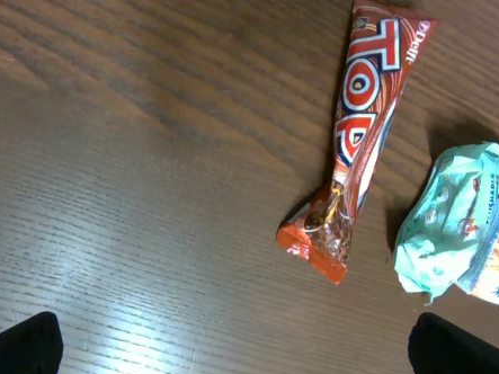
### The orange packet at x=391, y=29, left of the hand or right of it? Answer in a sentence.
I'm going with right.

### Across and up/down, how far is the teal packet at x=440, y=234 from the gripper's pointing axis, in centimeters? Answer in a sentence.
It's 13.7 centimeters right and 5.3 centimeters down.

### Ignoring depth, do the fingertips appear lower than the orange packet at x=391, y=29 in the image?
Yes.

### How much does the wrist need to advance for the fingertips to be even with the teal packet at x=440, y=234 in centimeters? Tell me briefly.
Around 13.8 centimeters to go.

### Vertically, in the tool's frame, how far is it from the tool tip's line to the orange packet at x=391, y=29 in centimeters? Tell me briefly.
7.0 centimeters up in the tool frame.

